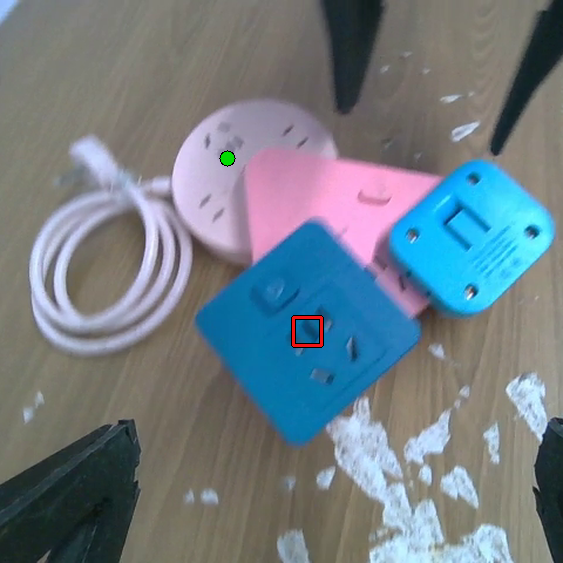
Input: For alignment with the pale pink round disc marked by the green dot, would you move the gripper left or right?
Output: That's left.
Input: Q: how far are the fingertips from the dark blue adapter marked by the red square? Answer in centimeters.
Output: Roughly 6.6 centimetres.
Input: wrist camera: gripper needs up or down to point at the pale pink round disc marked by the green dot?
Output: Up, in the image.
